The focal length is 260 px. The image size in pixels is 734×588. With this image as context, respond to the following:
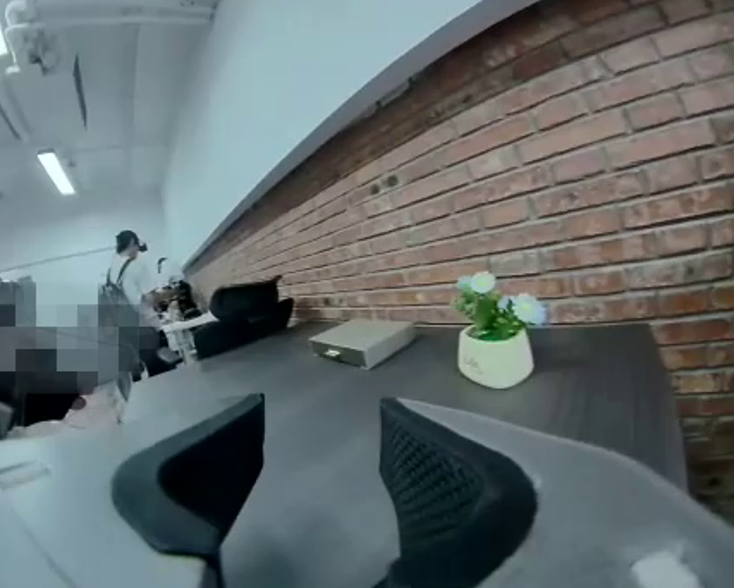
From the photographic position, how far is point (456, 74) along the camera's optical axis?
0.501 meters

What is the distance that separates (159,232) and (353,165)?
164.28 inches

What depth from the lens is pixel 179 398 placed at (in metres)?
0.550

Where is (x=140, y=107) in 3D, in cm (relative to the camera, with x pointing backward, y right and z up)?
(-164.6, -227.6, 193.0)

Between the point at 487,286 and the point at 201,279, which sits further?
the point at 201,279

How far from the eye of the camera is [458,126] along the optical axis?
55.1cm

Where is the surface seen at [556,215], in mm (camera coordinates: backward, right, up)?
(-483, 398, 152)

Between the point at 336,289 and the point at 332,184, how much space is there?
401 mm

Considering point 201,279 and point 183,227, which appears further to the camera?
point 201,279

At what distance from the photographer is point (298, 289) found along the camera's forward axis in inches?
47.62

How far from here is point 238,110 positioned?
965 millimetres

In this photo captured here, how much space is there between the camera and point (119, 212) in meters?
2.831

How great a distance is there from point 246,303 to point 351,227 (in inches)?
19.92

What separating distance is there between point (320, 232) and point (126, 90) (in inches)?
104.53

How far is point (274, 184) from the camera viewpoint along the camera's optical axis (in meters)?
1.053

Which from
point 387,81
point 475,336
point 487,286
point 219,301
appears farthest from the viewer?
point 219,301

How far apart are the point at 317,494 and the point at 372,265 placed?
2.255ft

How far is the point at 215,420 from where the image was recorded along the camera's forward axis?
70mm

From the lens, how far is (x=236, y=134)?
103.1 centimetres

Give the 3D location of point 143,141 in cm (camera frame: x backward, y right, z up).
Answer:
(-215.5, -270.6, 187.8)

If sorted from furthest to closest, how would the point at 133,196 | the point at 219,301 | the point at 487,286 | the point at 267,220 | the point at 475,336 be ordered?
the point at 133,196
the point at 267,220
the point at 219,301
the point at 475,336
the point at 487,286

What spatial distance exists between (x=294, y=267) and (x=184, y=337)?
1442 mm

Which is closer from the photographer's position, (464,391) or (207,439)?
(207,439)
